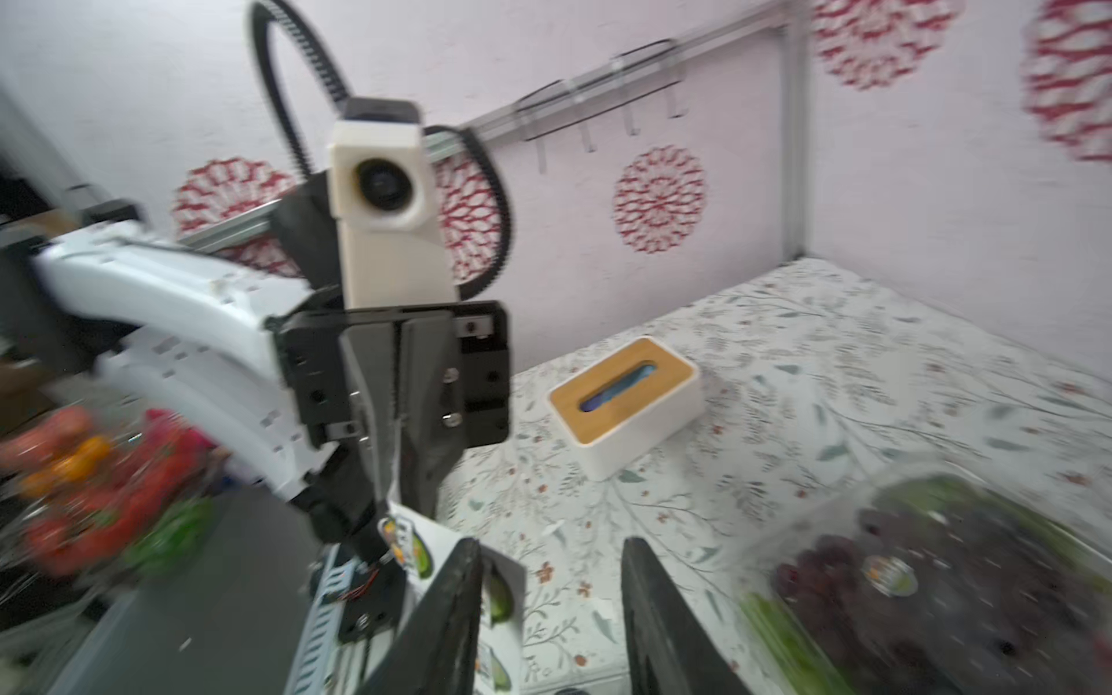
The real-world distance between the round sticker seen at (884, 574) and the wooden lid seen at (626, 397) is approximately 27.8cm.
The span of the wooden lid along its longest direction is 16.7cm.
As far as I can tell, the wooden lid is 48.5cm from the camera.
From the camera's viewpoint, the farther of the round sticker and the sheet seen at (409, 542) is the round sticker.
